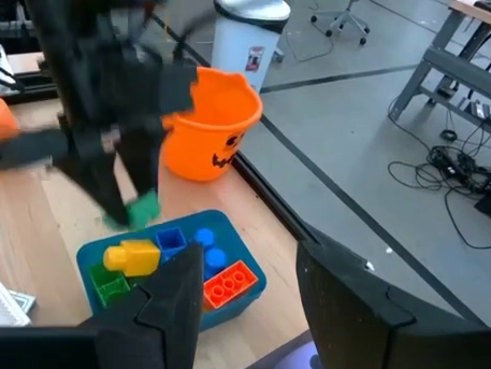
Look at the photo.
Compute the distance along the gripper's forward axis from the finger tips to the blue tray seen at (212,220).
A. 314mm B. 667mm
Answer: A. 314mm
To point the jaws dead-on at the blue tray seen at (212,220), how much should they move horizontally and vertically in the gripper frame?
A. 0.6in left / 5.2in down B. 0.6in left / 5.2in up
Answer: A. 0.6in left / 5.2in down
